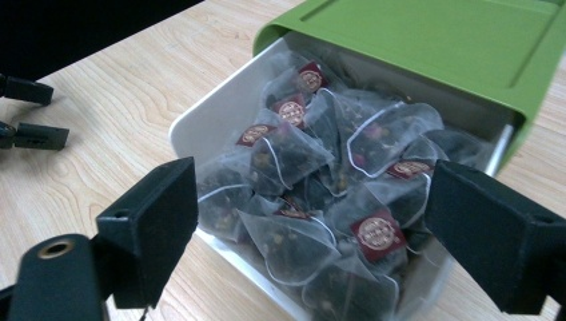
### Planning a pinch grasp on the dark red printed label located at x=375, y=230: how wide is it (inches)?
0.8 in

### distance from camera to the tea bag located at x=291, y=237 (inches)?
5.3 in

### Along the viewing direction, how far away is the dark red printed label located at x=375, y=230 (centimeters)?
13.7 cm

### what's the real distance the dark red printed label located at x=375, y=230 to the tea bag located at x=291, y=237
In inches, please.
1.6 in

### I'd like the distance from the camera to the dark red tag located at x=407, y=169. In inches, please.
5.4 in

